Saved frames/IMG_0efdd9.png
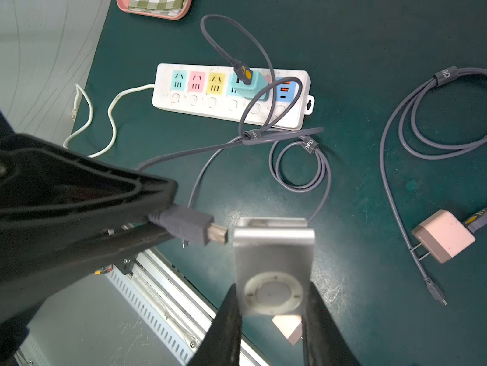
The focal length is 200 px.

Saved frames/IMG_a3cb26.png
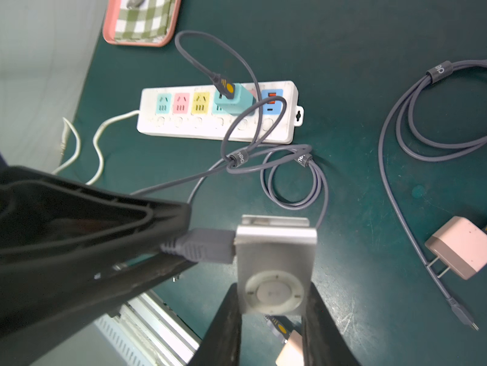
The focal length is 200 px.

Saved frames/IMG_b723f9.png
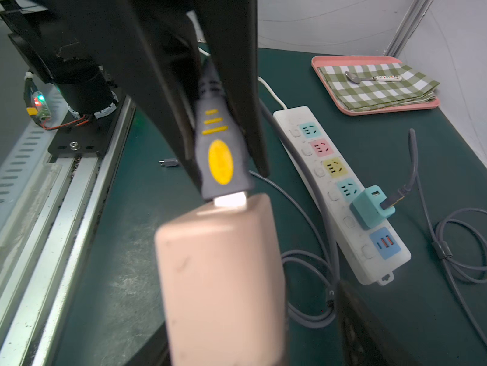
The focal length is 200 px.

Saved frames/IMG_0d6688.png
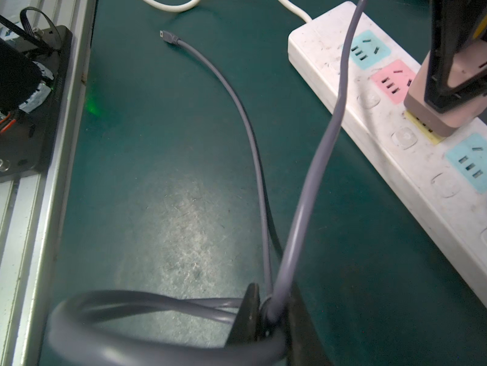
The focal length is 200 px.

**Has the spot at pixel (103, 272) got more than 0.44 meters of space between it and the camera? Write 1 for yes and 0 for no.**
0

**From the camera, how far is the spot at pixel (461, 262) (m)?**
About 0.127 meters.

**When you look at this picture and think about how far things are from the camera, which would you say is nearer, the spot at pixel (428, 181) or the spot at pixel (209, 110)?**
It's the spot at pixel (428, 181).

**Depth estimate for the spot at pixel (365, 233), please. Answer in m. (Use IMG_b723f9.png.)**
Roughly 0.272 meters.

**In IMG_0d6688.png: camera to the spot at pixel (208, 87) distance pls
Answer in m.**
The depth is 0.242 meters.

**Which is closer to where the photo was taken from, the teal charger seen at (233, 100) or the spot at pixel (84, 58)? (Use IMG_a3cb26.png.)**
That's the teal charger seen at (233, 100).

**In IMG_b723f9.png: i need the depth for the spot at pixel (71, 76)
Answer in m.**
Its depth is about 0.308 meters.

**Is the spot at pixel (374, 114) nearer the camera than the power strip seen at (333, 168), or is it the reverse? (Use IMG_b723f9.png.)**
the power strip seen at (333, 168)

